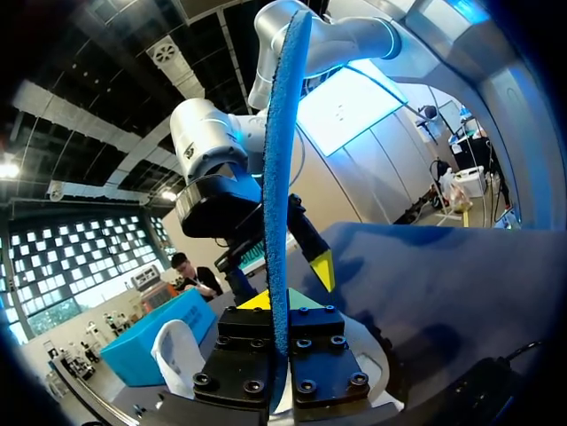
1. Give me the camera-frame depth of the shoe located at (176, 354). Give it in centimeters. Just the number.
10.8
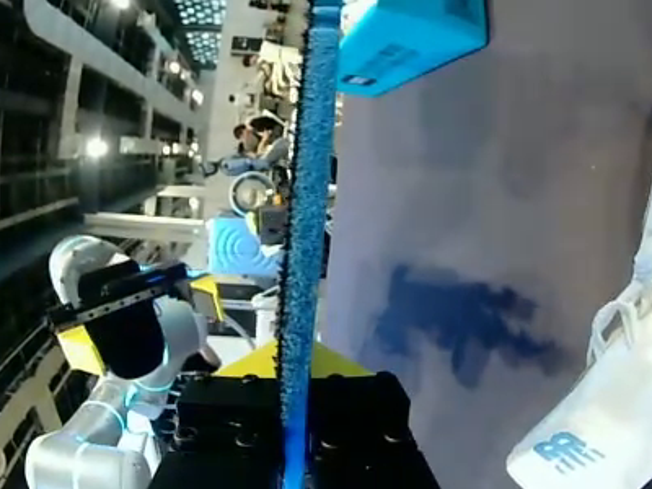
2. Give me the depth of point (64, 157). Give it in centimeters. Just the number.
487.0
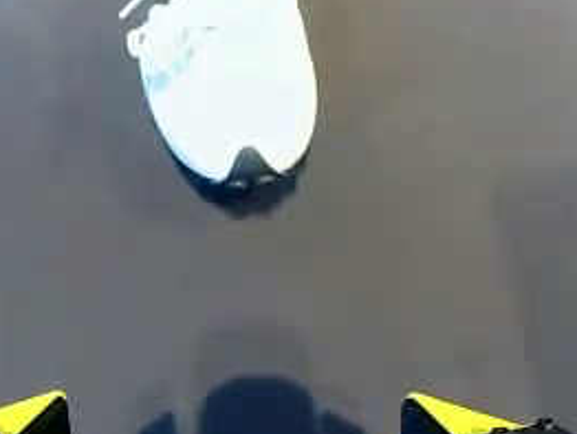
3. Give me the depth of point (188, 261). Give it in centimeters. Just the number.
26.9
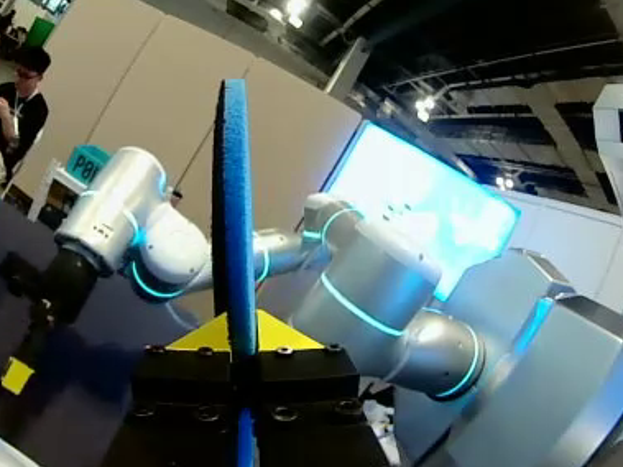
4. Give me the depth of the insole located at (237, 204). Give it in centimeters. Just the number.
9.1
